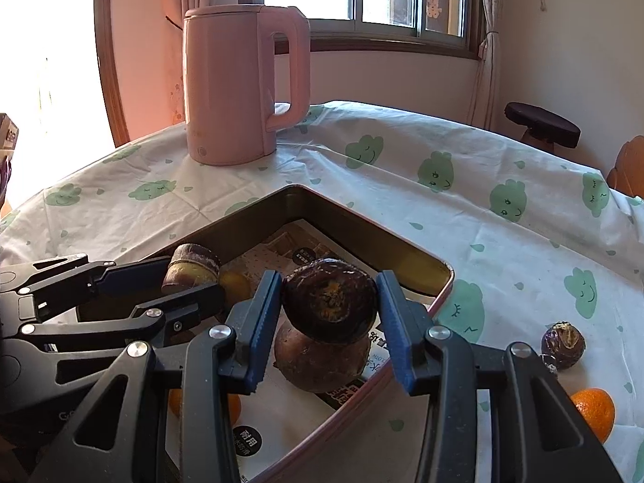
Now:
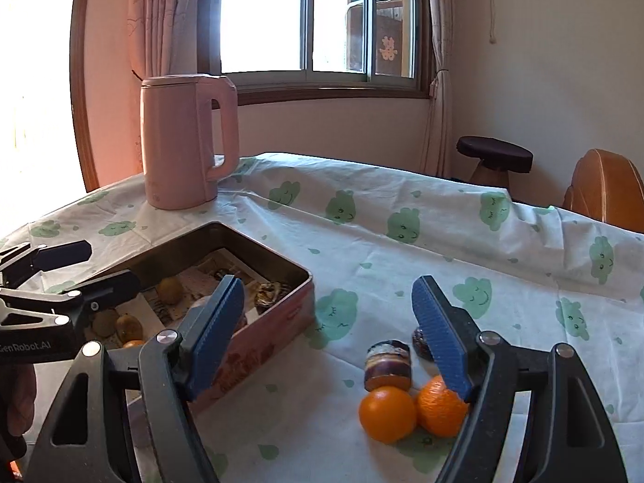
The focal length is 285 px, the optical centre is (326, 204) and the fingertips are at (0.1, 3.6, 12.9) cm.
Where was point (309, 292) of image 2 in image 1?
[446, 292]
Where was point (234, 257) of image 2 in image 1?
[318, 232]
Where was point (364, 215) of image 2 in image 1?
[464, 184]
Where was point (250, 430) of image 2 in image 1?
out of view
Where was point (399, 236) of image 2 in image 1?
[502, 212]
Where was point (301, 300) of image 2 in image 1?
[438, 305]
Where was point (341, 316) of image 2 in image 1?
[468, 318]
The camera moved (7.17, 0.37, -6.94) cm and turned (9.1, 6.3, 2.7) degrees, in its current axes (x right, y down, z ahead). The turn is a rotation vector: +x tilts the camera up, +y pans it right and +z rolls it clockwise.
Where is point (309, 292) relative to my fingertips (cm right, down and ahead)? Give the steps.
Same point in image 1: (446, 292)
Lens distortion: too large to triangulate
Depth by eye ≈ 22.0 cm
Right of the camera ≈ -1.3 cm
Down from the camera ≈ 7.0 cm
From the fingertips = (right, down, depth) - fingertips = (-1.3, 7.0, 22.0) - (0.1, 3.6, 12.9) = (-1.4, 3.4, 9.1) cm
Would closing now pinch that exact spot? no
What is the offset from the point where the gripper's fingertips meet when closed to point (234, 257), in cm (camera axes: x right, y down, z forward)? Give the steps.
Same point in image 1: (318, 232)
Lens distortion: too large to triangulate
Depth by eye ≈ 30.3 cm
Right of the camera ≈ -10.3 cm
Down from the camera ≈ 6.0 cm
From the fingertips = (right, down, depth) - fingertips = (-10.3, 6.0, 30.3) - (0.1, 3.6, 12.9) = (-10.4, 2.4, 17.4) cm
Would closing now pinch that exact spot? no
